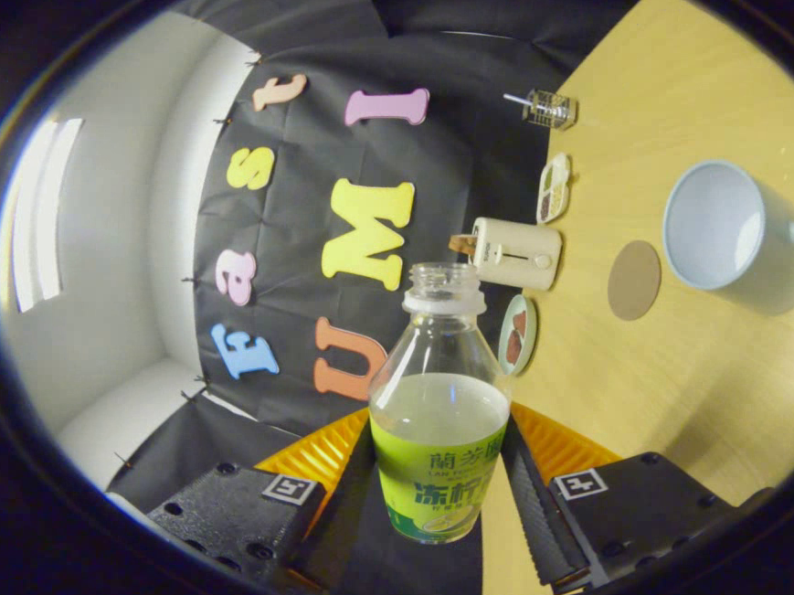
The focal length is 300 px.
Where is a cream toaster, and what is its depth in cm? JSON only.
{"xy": [517, 254], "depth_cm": 49.9}
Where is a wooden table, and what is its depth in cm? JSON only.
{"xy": [670, 389], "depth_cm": 19.7}
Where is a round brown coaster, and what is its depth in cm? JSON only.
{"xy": [635, 280], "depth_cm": 30.4}
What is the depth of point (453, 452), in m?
0.089
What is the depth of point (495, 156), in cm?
75.6
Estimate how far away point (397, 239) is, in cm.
85.6
